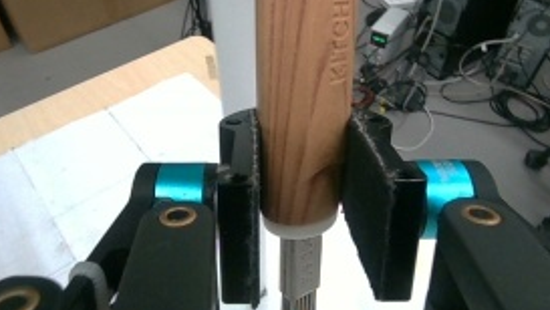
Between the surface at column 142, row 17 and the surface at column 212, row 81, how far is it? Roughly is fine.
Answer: 1.4 m
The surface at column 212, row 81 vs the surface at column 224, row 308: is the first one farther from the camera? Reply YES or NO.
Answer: YES
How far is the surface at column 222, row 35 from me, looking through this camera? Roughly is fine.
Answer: 0.2 m
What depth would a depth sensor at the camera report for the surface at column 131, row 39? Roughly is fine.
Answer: 1.8 m
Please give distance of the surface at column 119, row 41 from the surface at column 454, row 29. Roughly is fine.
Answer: 1.3 m
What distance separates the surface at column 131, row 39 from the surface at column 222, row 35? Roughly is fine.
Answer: 1.8 m
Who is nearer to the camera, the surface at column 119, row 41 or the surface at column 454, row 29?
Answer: the surface at column 454, row 29
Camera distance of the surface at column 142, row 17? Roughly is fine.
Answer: 1.9 m
